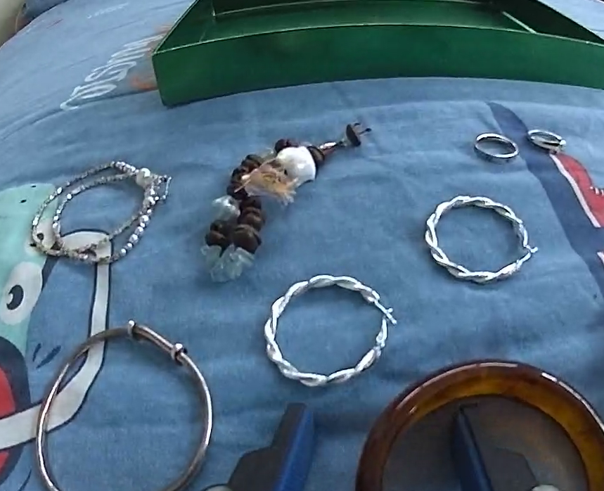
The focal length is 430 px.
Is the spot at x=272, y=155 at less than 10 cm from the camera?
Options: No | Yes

No

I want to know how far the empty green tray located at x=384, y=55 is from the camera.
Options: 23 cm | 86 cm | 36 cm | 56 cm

23 cm

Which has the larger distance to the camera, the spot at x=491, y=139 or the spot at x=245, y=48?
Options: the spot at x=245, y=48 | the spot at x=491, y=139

the spot at x=245, y=48

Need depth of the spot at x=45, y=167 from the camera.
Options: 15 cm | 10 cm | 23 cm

23 cm

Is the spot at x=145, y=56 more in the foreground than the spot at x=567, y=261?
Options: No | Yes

No

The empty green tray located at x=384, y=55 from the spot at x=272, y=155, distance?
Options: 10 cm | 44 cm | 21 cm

10 cm

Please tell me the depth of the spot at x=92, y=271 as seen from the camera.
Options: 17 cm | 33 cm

17 cm

